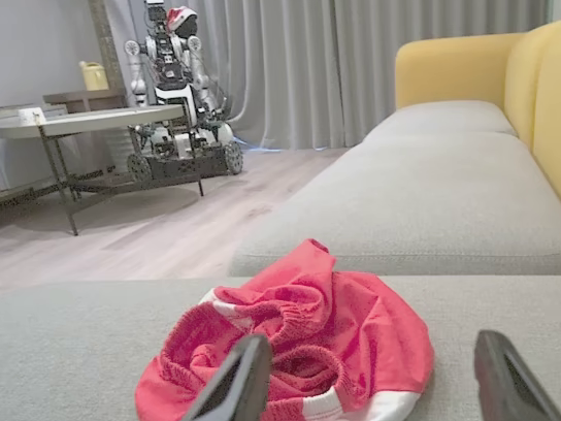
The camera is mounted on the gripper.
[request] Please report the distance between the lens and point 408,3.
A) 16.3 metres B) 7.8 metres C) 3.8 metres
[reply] C
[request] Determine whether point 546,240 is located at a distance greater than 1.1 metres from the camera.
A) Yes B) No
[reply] B
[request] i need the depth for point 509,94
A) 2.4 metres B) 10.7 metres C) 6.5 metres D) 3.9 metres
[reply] A
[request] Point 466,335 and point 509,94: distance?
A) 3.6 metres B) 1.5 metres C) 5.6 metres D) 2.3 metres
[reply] D
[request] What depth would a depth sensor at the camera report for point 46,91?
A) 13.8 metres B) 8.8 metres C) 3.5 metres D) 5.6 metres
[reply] C
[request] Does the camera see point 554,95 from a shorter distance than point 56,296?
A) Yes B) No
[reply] B
